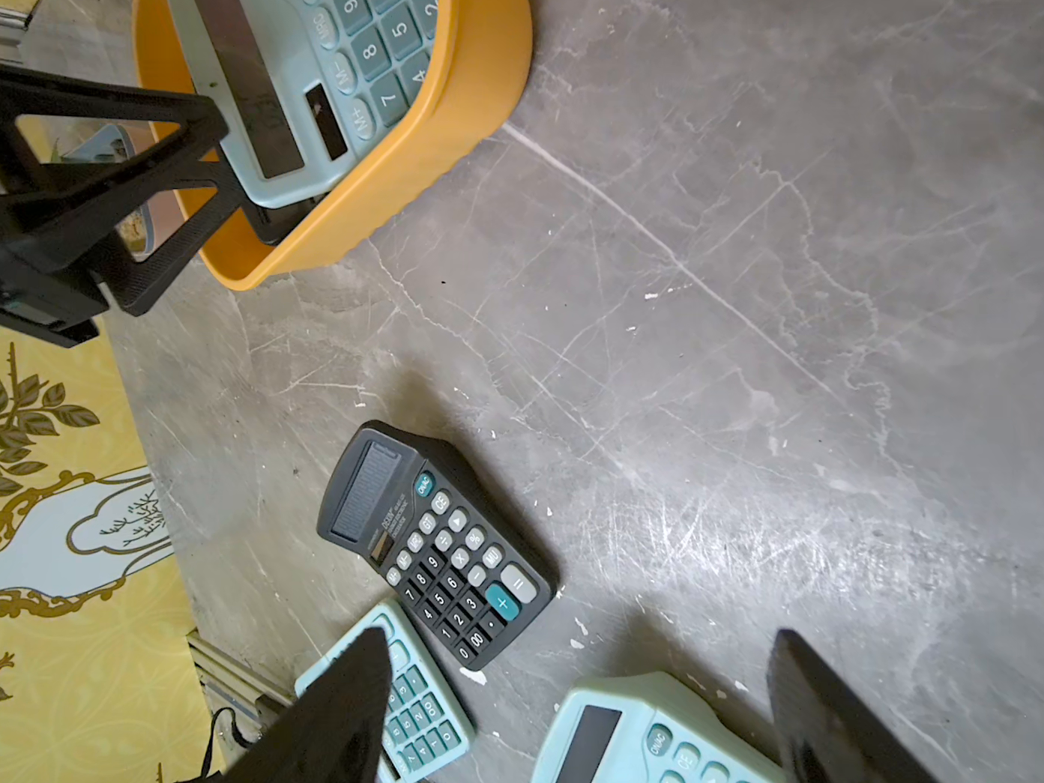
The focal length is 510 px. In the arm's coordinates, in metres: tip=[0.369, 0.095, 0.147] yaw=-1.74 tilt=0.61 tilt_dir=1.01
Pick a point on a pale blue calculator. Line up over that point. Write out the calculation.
Pale blue calculator: pixel (638, 753)
Where the gripper would land: (761, 423)
Offset right in the image ≈ -0.039 m
Offset up in the image ≈ -0.165 m
Image right, in the arm's axes = (cos(yaw), sin(yaw)) = (cos(-1.74), sin(-1.74)) = (-0.168, -0.986)
Image up, in the arm's axes = (-sin(yaw), cos(yaw)) = (0.986, -0.168)
Move = offset right * image right + offset up * image up = -0.039 * (-0.168, -0.986) + (-0.165) * (0.986, -0.168) = (-0.156, 0.066) m
Goal = tip + move = (0.369, 0.095) + (-0.156, 0.066) = (0.213, 0.161) m
Distance to move = sqrt((-0.156)^2 + 0.066^2) = 0.169 m
Lined up before moving (within 0.02 m)? 0.169 >= 0.02, so no
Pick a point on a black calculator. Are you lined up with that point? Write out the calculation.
Black calculator: pixel (408, 509)
Where the gripper would land: (761, 423)
Offset right in the image ≈ -0.202 m
Offset up in the image ≈ -0.087 m
Image right, in the arm's axes = (cos(yaw), sin(yaw)) = (cos(-1.74), sin(-1.74)) = (-0.168, -0.986)
Image up, in the arm's axes = (-sin(yaw), cos(yaw)) = (0.986, -0.168)
Move = offset right * image right + offset up * image up = -0.202 * (-0.168, -0.986) + (-0.087) * (0.986, -0.168) = (-0.052, 0.214) m
Goal = tip + move = (0.369, 0.095) + (-0.052, 0.214) = (0.317, 0.309) m
Distance to move = sqrt((-0.052)^2 + 0.214^2) = 0.220 m
Lined up (within 0.02 m)? 0.220 >= 0.02, so no
